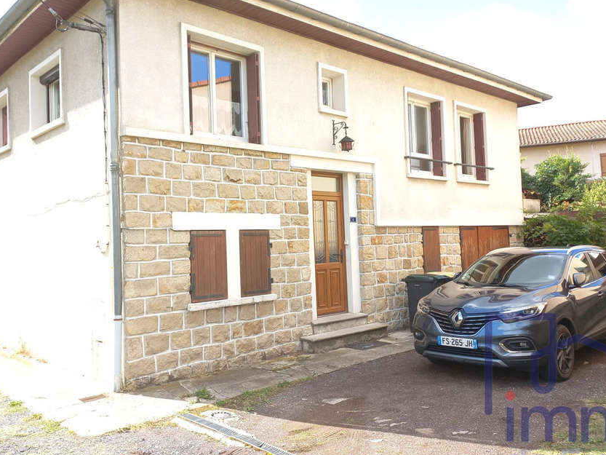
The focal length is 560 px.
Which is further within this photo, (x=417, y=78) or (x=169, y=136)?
(x=417, y=78)

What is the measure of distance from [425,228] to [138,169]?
6531mm

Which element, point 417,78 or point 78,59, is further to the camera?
point 417,78

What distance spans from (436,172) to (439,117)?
1.23 meters

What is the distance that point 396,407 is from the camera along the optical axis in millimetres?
6048

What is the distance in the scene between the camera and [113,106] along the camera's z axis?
7095 mm

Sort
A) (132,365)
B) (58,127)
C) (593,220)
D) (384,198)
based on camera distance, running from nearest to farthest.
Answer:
(132,365), (58,127), (384,198), (593,220)

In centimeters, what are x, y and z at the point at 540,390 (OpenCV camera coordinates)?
(267, 183, 636)

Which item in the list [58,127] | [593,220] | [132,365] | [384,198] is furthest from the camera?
[593,220]

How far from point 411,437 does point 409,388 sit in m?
1.62

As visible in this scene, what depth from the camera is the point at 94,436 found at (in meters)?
5.47

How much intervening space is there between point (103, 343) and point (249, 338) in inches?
81.2

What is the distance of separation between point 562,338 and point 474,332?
1054 millimetres

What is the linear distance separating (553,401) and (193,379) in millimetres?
4361

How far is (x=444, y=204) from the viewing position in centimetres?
1224

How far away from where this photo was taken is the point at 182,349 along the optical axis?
7472mm

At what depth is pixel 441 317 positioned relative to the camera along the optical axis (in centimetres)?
717

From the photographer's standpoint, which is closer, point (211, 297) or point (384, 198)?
point (211, 297)

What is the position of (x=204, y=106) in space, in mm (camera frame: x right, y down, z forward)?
(-1479, -1806, 8296)

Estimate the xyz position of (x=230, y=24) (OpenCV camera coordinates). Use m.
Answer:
(-1.10, -3.07, 8.38)

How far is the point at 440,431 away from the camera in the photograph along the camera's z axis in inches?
207

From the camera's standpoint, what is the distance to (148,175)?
7.30 metres

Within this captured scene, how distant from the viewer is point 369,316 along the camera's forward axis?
33.8 feet
